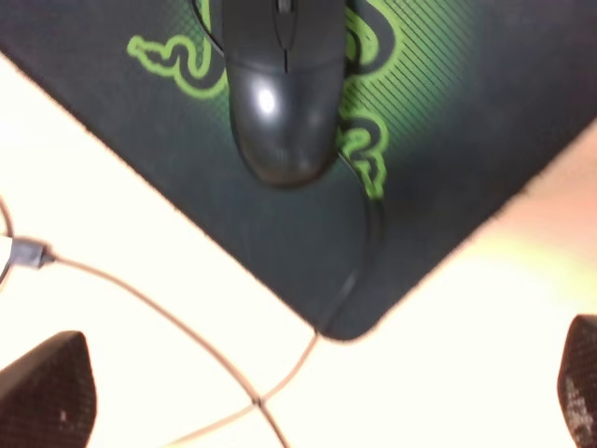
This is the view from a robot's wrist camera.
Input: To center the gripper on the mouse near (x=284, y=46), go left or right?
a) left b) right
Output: a
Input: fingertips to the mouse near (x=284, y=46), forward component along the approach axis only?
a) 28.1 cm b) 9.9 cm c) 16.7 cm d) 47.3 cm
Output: c
